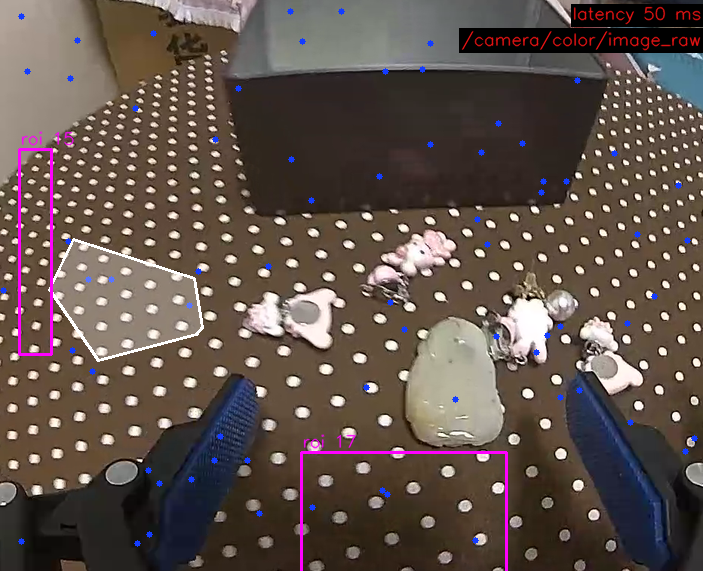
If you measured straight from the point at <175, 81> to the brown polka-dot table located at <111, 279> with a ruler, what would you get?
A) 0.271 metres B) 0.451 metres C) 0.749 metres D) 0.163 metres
D) 0.163 metres
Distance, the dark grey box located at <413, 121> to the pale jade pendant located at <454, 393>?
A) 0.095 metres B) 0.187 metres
A) 0.095 metres
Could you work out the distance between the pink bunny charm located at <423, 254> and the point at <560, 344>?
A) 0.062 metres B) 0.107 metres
A) 0.062 metres
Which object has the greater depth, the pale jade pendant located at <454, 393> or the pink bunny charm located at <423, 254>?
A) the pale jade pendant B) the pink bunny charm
B) the pink bunny charm
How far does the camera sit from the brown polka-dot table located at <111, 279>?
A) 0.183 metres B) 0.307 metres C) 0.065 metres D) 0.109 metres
A) 0.183 metres
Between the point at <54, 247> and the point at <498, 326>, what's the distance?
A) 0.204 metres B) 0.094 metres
A) 0.204 metres
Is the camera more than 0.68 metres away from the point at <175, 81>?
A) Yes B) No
B) No
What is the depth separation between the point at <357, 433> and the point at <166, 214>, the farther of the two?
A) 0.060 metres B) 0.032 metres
A) 0.060 metres
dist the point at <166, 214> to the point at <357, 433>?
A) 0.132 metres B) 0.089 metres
A) 0.132 metres
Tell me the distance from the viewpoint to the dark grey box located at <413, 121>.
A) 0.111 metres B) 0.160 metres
B) 0.160 metres
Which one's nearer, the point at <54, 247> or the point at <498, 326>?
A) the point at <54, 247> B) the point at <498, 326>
B) the point at <498, 326>
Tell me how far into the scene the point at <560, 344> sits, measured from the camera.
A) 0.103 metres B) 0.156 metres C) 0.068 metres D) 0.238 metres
B) 0.156 metres
